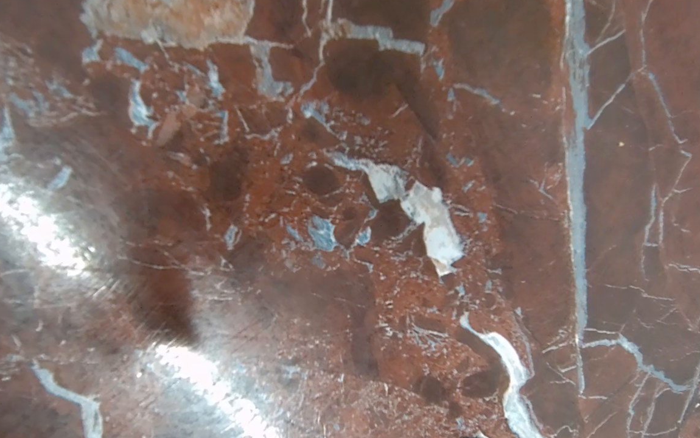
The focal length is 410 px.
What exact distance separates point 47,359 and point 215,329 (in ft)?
0.143

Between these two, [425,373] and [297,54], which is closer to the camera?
[297,54]

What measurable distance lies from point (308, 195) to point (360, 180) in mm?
16

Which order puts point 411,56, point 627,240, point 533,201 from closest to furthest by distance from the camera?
point 411,56 < point 533,201 < point 627,240

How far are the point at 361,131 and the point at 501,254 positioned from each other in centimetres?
6.6

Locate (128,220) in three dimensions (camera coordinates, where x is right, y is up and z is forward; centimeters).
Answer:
(-5.6, 0.0, 10.0)

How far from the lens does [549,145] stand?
0.449ft

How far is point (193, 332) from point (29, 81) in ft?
0.229

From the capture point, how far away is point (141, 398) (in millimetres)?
114

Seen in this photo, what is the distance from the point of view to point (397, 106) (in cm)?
11.6

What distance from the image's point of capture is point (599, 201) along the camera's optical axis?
0.151 m

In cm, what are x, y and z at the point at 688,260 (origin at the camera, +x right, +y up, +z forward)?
(13.7, -1.6, 17.6)

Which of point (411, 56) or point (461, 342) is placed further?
point (461, 342)

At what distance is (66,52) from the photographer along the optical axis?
0.282ft

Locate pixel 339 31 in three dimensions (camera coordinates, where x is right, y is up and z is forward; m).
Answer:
(-0.003, 0.044, 0.105)

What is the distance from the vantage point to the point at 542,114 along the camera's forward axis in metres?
0.132

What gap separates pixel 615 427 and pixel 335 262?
0.165m

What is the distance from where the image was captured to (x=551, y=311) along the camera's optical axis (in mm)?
159

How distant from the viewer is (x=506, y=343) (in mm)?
157

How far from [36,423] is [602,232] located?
0.191m

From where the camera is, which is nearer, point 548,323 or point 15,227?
point 15,227

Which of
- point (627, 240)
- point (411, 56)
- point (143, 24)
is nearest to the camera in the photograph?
point (143, 24)

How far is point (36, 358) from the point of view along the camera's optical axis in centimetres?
10.1
